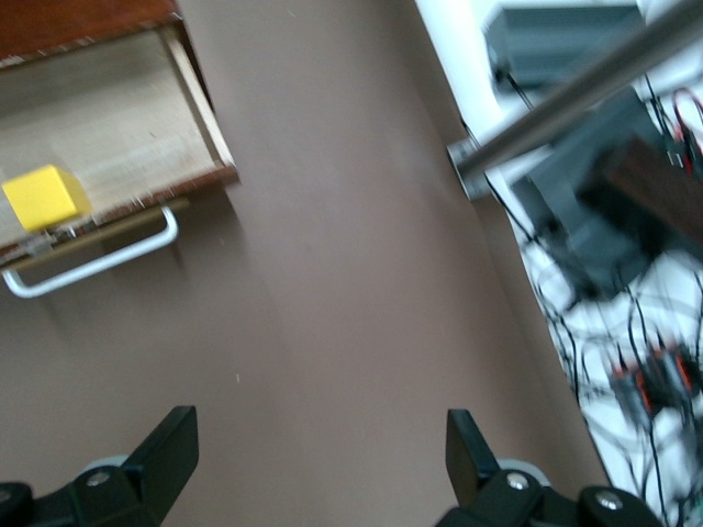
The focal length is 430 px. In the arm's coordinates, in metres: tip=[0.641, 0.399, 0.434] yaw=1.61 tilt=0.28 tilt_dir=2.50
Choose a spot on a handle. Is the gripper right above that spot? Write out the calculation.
Handle: at (162, 238)
Spot straight below the gripper: (289, 339)
Error right in the picture ≈ -0.147 m
Error up in the picture ≈ 0.124 m
Picture right, in the arm's axes = (cos(yaw), sin(yaw)) = (cos(1.61), sin(1.61)) = (-0.039, 0.999)
Picture up, in the arm's axes = (-sin(yaw), cos(yaw)) = (-0.999, -0.039)
Move = error right × picture right + error up × picture up = -0.147 × (-0.039, 0.999) + 0.124 × (-0.999, -0.039) = (-0.118, -0.152) m
Target = tip + move = (0.641, 0.399) + (-0.118, -0.152) = (0.523, 0.247) m
Distance to move = √((-0.118)² + (-0.152)²) = 0.192 m
Lined up (within 0.02 m)? 0.192 ≥ 0.02, so no
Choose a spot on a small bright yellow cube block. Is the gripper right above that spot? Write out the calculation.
Small bright yellow cube block: at (45, 197)
Spot straight below the gripper: (289, 339)
Error right in the picture ≈ -0.233 m
Error up in the picture ≈ 0.151 m
Picture right, in the arm's axes = (cos(yaw), sin(yaw)) = (cos(1.61), sin(1.61)) = (-0.039, 0.999)
Picture up, in the arm's axes = (-sin(yaw), cos(yaw)) = (-0.999, -0.039)
Move = error right × picture right + error up × picture up = -0.233 × (-0.039, 0.999) + 0.151 × (-0.999, -0.039) = (-0.142, -0.239) m
Target = tip + move = (0.641, 0.399) + (-0.142, -0.239) = (0.499, 0.160) m
Distance to move = √((-0.142)² + (-0.239)²) = 0.278 m
Lined up (within 0.02 m)? 0.278 ≥ 0.02, so no
